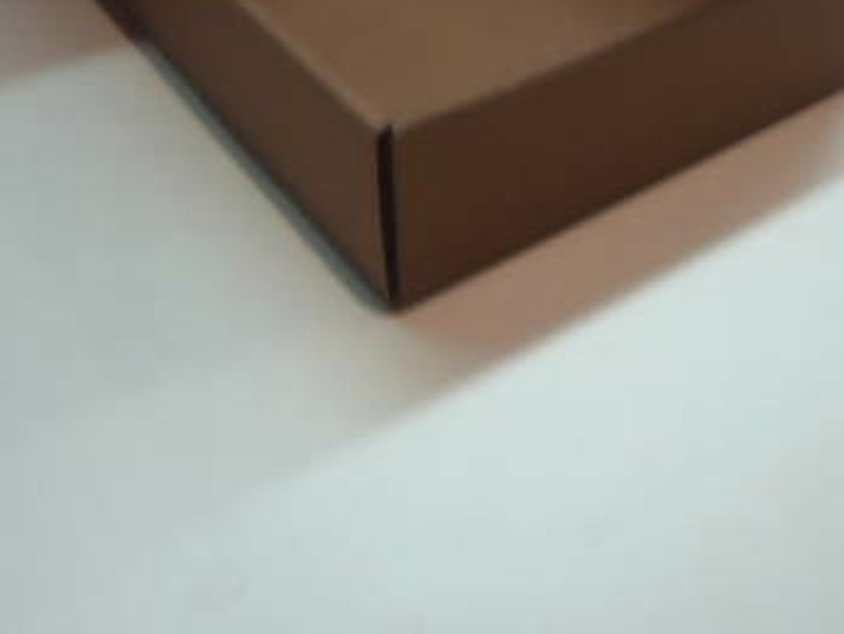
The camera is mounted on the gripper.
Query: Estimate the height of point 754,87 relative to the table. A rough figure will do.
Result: 0.02 meters
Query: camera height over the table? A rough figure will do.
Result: 0.23 meters
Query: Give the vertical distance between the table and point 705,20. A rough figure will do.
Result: 0.06 meters
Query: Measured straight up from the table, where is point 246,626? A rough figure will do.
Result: 0.00 meters
